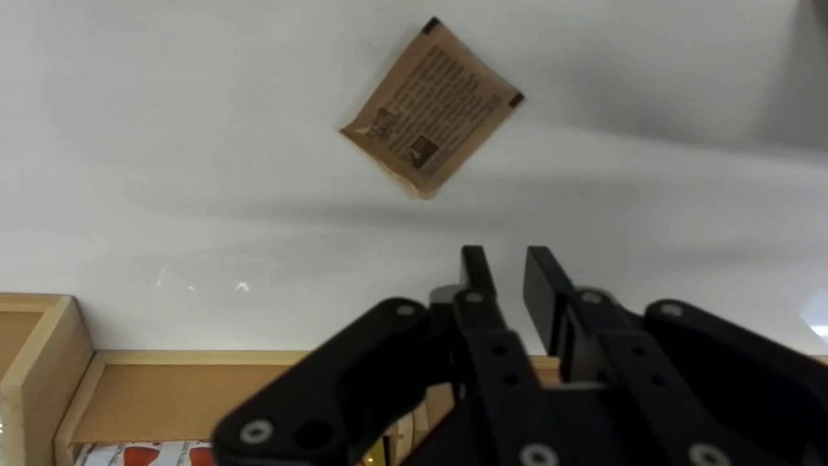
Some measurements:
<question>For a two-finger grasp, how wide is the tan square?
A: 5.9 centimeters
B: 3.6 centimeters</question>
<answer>A</answer>
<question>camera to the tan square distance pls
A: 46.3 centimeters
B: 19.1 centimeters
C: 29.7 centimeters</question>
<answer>B</answer>
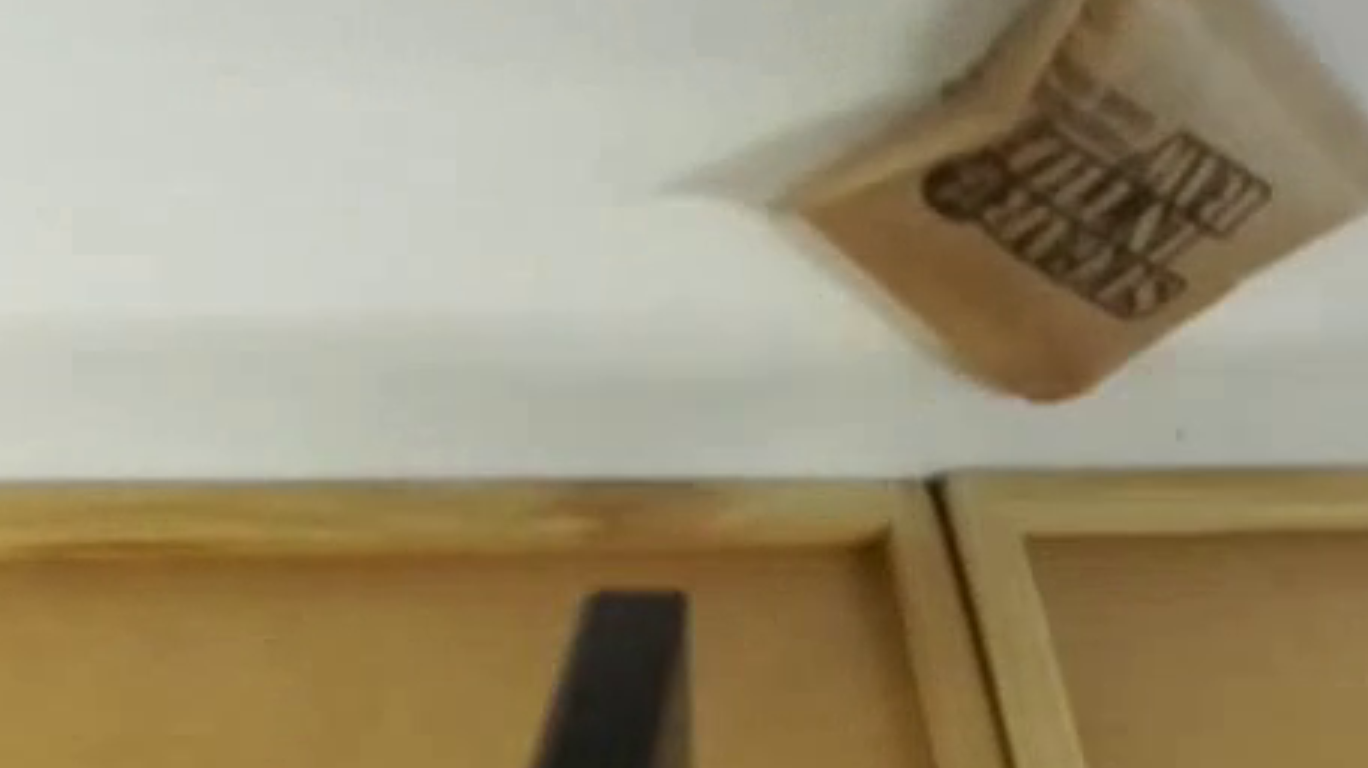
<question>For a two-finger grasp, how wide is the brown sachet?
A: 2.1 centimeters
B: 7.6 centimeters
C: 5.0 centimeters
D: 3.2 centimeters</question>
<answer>C</answer>
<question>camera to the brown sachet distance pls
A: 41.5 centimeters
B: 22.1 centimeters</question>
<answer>B</answer>
